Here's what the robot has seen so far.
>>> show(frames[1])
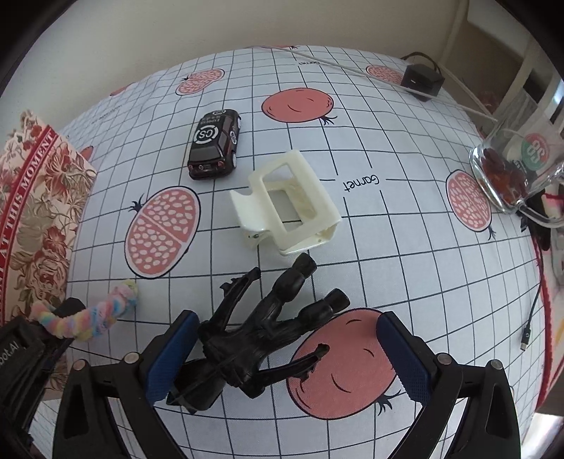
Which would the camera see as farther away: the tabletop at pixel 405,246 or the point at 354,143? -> point at 354,143
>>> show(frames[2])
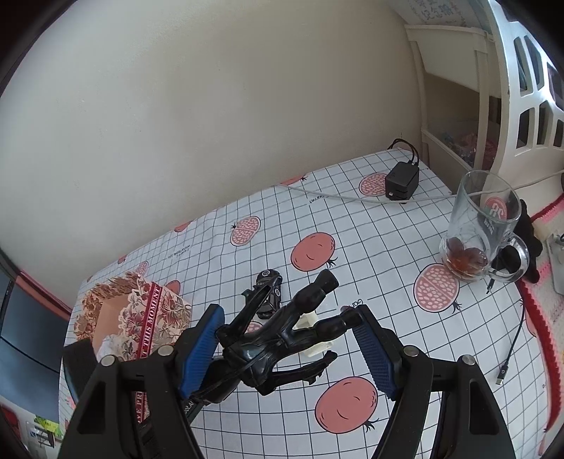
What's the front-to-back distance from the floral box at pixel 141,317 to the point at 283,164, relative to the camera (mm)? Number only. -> 252
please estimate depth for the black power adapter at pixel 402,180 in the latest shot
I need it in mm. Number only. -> 296
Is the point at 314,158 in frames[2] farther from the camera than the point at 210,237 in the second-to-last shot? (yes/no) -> Yes
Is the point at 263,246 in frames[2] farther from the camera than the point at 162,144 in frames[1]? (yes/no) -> Yes
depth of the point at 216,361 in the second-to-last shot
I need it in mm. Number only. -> 86
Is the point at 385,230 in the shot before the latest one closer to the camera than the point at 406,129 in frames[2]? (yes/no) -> Yes
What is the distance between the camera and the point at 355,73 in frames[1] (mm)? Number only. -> 204
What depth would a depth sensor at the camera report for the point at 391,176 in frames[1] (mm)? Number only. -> 147
